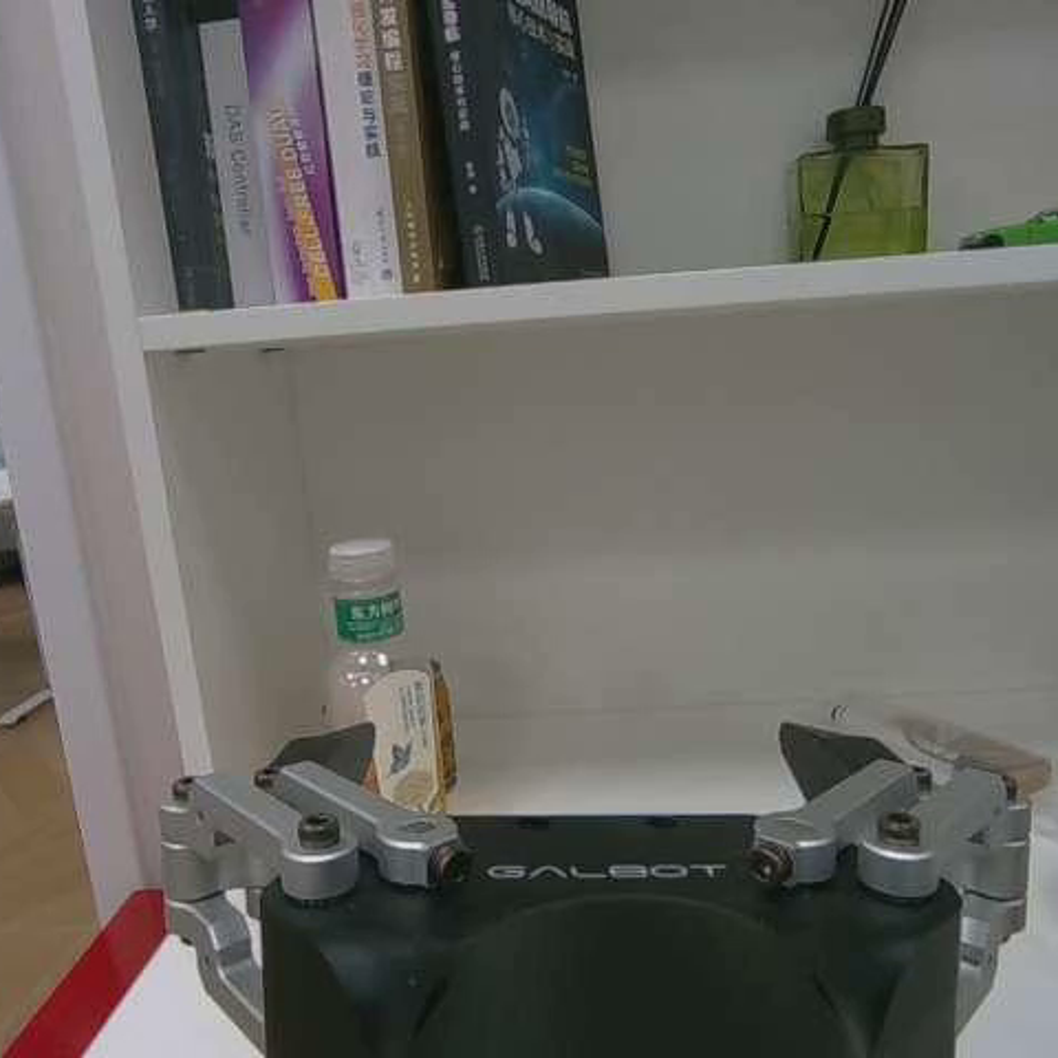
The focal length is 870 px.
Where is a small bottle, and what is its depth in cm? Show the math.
Pixel: (862, 192)
Endpoints: (796, 184), (926, 184)
Apparent size = 926 − 796 = 130 px
Real size ≈ 9.0 cm
Depth = focal length × real size / apparent size = 870 × 9.0 / 130 = 60.2 cm
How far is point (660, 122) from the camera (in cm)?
64.7
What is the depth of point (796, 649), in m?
0.734
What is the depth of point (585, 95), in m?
0.631
